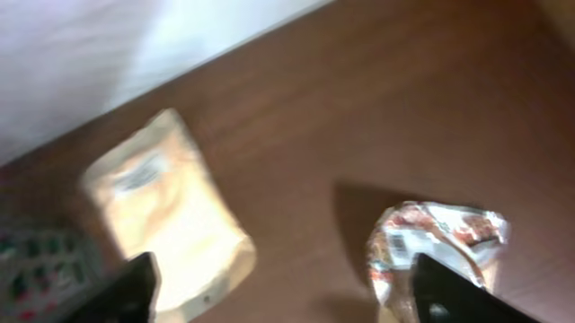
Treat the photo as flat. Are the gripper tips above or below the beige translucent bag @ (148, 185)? Below
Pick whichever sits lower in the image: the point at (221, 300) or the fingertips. The point at (221, 300)
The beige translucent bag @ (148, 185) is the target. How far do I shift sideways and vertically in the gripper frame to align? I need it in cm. Left: 16.6 cm, down: 10.2 cm
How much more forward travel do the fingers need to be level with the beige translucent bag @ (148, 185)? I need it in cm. Roughly 23.4 cm
